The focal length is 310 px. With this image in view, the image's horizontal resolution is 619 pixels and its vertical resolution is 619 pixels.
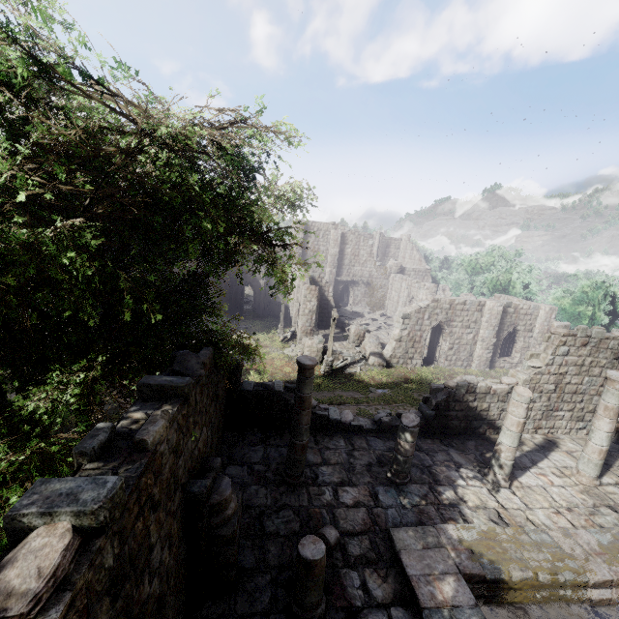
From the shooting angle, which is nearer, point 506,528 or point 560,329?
point 506,528

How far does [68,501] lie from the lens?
279 centimetres

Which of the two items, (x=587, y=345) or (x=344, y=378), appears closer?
(x=587, y=345)

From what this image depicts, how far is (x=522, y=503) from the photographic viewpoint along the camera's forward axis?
970 centimetres

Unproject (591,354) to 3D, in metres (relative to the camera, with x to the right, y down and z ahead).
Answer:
(11.65, 1.86, 12.79)

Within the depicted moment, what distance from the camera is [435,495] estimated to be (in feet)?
31.4

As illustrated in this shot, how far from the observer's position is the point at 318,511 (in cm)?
868

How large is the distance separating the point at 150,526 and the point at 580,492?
1321 cm

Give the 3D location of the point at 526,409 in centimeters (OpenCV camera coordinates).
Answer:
(676, 312, 963)

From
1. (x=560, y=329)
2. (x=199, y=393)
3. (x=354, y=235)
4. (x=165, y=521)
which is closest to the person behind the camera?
(x=165, y=521)

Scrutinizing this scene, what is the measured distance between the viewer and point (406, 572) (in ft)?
22.7

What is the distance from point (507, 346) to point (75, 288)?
98.9 feet

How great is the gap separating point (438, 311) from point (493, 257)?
2902 cm

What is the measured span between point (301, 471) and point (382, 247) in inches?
1880

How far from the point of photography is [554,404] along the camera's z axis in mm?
13141

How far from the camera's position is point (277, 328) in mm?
34969

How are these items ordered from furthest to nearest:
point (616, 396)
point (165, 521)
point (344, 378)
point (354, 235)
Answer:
1. point (354, 235)
2. point (344, 378)
3. point (616, 396)
4. point (165, 521)

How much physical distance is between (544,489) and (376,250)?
44885 mm

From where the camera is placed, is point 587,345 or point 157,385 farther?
point 587,345

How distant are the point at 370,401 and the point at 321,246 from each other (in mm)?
27253

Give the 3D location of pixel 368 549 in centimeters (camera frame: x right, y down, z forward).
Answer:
(148, 598, 771)

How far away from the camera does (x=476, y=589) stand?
23.5ft

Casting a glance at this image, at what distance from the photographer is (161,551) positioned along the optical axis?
4332mm
